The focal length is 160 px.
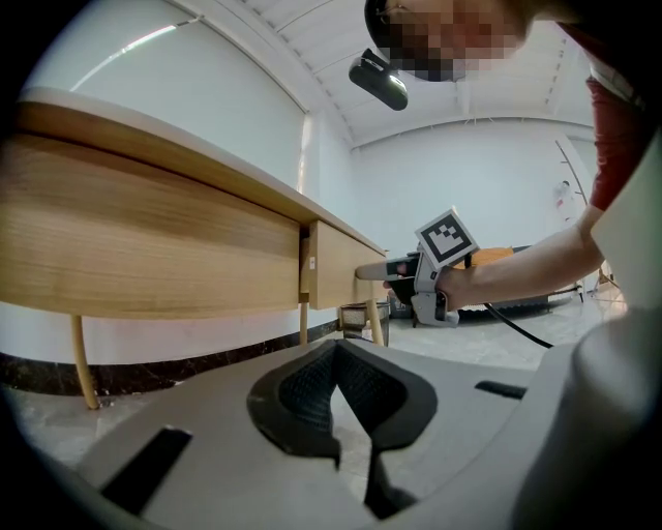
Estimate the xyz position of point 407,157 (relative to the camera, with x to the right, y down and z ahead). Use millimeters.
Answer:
(1130, -1596, 1976)

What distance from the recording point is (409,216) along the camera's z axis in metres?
1.88

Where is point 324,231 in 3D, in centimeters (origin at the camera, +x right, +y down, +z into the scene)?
(-1.2, -4.5, 21.9)

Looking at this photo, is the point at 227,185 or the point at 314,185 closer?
the point at 227,185

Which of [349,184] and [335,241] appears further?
[349,184]

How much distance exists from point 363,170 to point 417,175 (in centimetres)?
86.1

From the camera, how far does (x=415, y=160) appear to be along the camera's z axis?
1911 millimetres

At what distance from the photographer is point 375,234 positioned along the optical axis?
6.792 feet

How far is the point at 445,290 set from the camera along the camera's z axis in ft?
0.60

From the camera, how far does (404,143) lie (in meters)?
2.01

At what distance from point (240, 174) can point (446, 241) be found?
0.24 meters

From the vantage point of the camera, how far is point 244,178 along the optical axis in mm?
118

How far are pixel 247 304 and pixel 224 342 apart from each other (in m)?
0.56

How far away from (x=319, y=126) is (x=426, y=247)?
2.01m

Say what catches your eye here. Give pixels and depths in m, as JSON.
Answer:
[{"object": "drawer", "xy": [342, 273], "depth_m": 0.247}]

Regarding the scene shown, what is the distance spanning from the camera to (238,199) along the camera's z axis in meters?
0.14

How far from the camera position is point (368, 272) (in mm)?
247

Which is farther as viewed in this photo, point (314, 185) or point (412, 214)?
point (412, 214)
